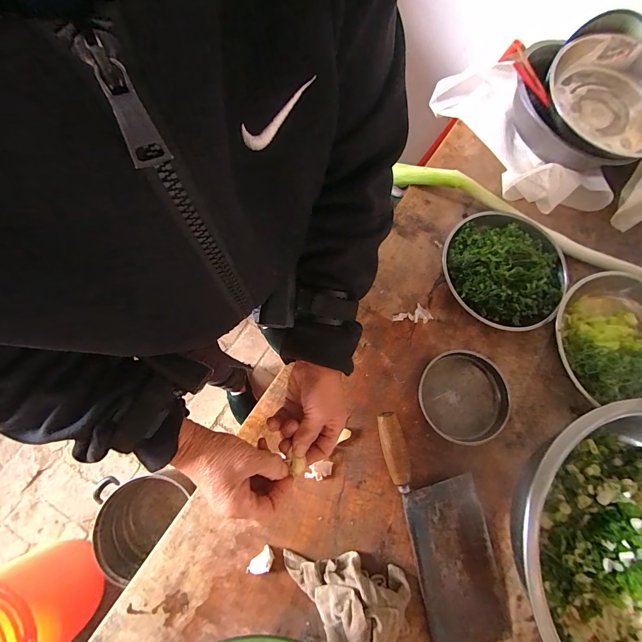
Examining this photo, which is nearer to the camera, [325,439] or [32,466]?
[325,439]

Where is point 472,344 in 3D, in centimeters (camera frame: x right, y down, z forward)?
(23.6, 3.7, 49.4)

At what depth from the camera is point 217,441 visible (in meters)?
0.296

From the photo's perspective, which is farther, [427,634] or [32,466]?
[32,466]

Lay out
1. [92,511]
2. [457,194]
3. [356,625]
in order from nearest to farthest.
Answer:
[356,625] < [457,194] < [92,511]

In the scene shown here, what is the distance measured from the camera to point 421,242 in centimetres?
53.6

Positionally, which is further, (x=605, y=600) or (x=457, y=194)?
(x=457, y=194)

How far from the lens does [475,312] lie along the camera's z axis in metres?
0.486

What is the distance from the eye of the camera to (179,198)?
0.155 metres

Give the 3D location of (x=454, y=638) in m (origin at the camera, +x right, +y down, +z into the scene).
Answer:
(0.166, 0.394, 0.392)

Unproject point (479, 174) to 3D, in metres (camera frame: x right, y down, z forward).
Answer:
(0.288, -0.267, 0.575)

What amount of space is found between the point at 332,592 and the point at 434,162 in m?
0.692

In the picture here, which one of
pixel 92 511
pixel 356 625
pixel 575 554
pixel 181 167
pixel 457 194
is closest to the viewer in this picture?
pixel 181 167

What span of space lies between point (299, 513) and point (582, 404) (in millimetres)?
447

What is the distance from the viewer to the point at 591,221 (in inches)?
22.44

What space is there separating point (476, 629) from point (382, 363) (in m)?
0.346

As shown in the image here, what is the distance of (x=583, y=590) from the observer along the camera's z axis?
0.381 meters

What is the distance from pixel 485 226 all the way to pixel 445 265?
0.115m

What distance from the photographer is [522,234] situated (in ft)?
1.693

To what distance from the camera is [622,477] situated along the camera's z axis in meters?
0.430

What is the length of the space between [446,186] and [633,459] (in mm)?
497

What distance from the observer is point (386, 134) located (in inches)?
10.37

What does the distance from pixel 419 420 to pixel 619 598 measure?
11.36 inches
